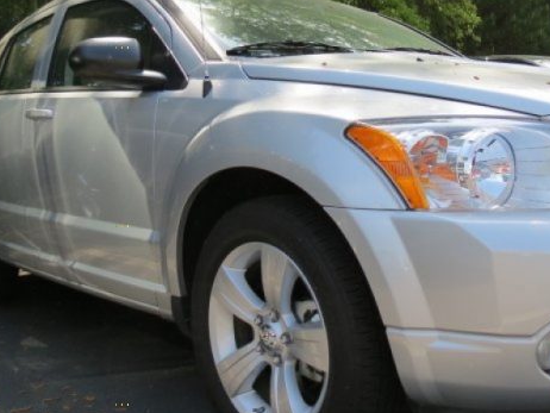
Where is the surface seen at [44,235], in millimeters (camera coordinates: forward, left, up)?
(3635, 1072, -130)

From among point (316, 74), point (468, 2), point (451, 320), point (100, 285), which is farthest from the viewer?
point (468, 2)

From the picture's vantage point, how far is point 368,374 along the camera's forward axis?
204cm

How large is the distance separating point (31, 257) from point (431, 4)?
1105cm

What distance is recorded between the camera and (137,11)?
3209 millimetres

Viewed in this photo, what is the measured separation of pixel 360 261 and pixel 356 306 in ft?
0.43

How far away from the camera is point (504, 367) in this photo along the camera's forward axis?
6.11ft

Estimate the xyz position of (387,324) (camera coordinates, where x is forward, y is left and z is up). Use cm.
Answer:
(198, -30, -31)

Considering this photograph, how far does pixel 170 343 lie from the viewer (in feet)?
12.7

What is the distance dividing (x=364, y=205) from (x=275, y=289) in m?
0.49

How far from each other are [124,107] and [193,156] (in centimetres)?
59

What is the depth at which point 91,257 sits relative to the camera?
3269mm

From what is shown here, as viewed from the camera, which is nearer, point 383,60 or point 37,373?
point 383,60

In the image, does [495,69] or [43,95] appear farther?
[43,95]

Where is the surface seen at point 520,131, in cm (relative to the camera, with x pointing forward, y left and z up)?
(197, -67, 20)

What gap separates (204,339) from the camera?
258 cm

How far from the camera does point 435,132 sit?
2.00m

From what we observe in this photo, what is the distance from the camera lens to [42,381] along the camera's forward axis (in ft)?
11.3

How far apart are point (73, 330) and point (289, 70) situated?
2.34 metres

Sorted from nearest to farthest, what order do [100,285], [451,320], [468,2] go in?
[451,320] → [100,285] → [468,2]

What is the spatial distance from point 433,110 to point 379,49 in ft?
4.00

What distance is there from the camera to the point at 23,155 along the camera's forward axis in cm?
382

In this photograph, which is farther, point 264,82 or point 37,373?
point 37,373
